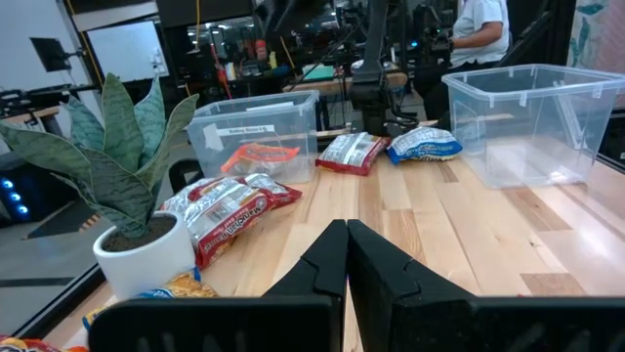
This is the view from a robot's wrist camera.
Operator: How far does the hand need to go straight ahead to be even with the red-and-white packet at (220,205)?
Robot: 306 mm
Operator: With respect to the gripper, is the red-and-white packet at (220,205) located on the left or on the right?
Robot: left
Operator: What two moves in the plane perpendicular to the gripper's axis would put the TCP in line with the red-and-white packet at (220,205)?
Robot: left: 145 mm; down: 132 mm
